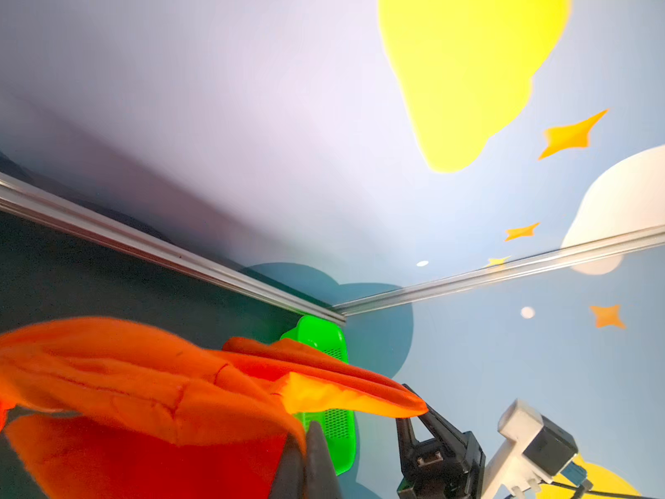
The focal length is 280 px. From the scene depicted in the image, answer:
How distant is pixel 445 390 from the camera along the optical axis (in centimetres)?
71.1

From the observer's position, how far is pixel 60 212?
12.81 inches

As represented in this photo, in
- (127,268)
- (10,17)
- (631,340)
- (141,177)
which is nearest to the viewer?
(10,17)

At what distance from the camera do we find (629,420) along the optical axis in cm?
56.3

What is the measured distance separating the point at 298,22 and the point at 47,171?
1.149ft

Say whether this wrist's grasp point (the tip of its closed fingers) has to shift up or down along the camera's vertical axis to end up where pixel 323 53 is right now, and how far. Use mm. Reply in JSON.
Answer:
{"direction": "up", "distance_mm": 210}

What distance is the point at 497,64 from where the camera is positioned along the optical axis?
10.92 inches

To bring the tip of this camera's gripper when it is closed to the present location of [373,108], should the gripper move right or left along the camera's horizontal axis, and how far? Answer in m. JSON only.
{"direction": "right", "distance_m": 0.051}

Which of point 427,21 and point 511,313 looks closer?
point 427,21

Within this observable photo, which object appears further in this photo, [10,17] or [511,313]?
[511,313]

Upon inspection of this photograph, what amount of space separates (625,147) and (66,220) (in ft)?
2.352

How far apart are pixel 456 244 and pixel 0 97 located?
0.669 metres

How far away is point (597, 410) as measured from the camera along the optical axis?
58.5 centimetres

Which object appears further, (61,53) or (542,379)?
(542,379)

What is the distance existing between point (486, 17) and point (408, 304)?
0.654m

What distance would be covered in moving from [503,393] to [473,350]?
9.7 centimetres

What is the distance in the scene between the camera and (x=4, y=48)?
0.202 meters

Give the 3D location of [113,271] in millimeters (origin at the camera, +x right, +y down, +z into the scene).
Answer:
(-357, 34, 419)

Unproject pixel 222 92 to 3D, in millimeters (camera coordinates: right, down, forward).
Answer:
(-106, -139, 260)

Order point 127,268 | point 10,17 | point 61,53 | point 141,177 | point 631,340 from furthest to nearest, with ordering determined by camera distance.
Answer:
point 631,340 → point 127,268 → point 141,177 → point 61,53 → point 10,17

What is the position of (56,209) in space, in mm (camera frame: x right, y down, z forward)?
(-351, -48, 321)

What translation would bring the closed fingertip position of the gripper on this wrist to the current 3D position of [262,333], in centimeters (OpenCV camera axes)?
(-16.8, 14.5, 59.0)

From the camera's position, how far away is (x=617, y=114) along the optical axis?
0.349 meters

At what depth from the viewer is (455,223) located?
0.514 meters

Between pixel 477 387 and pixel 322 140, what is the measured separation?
0.654 meters

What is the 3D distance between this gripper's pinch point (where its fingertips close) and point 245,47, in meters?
0.260

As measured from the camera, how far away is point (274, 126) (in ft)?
0.984
